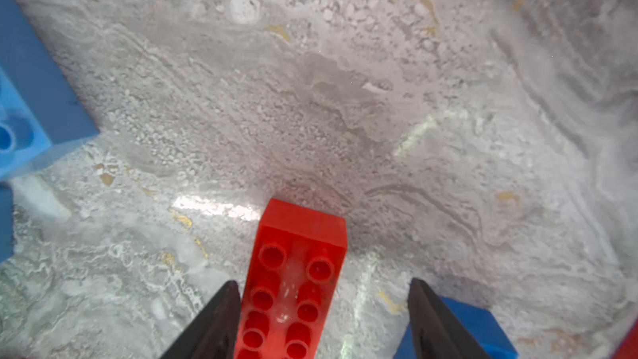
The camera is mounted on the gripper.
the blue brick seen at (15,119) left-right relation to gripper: left
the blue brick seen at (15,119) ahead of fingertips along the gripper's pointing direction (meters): 0.015
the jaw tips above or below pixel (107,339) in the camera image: above
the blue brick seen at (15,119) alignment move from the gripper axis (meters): left 0.098 / up 0.056
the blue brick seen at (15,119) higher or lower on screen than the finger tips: higher
